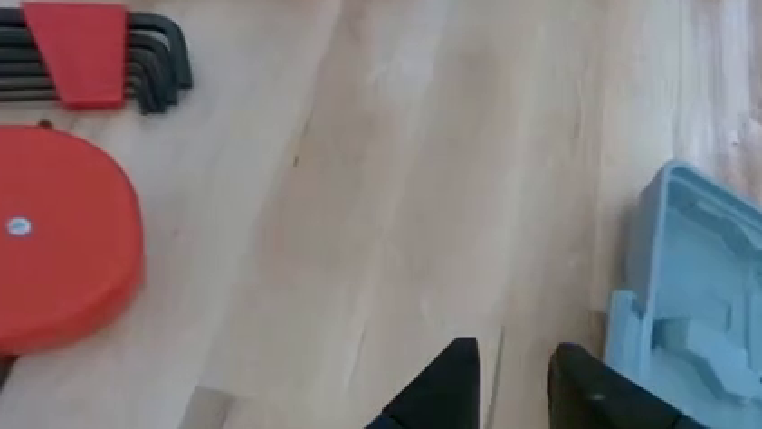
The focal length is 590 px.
> Estimate how much forward motion is left before the fingertips draw level with the red tape measure near (2, 245). Reply in plain English.
The axial distance from the jaws to the red tape measure near (2, 245) is 39mm.
> Need to align with the red tape measure near (2, 245): what's my horizontal and vertical correction? Reply in plain English.
Lining up the fingers on the red tape measure near (2, 245) means moving them 124mm left and 12mm up.
